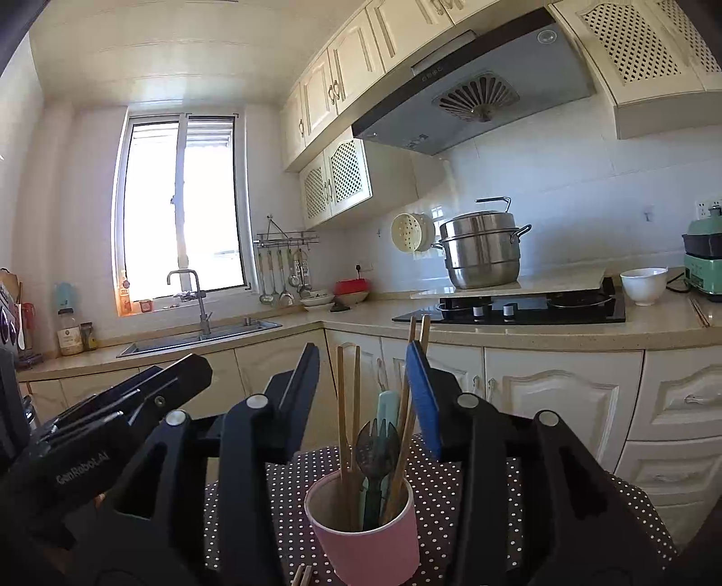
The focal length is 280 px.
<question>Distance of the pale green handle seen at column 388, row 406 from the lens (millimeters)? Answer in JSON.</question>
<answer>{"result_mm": 200}</answer>
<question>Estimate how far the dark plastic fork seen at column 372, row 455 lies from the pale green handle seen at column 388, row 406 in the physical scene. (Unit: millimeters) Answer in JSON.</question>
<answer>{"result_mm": 42}</answer>
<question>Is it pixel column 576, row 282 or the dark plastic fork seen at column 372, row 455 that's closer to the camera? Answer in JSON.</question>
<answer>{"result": "dark plastic fork seen at column 372, row 455"}</answer>
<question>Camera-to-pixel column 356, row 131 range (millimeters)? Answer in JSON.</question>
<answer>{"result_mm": 994}</answer>
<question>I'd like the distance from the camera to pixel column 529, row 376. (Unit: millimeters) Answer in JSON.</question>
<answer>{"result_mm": 515}</answer>
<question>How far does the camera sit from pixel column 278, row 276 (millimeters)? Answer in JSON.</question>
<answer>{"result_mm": 1718}</answer>
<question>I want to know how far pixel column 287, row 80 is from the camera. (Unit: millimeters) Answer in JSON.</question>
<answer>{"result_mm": 1508}</answer>
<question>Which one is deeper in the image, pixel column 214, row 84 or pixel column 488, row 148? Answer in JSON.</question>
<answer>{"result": "pixel column 214, row 84"}</answer>
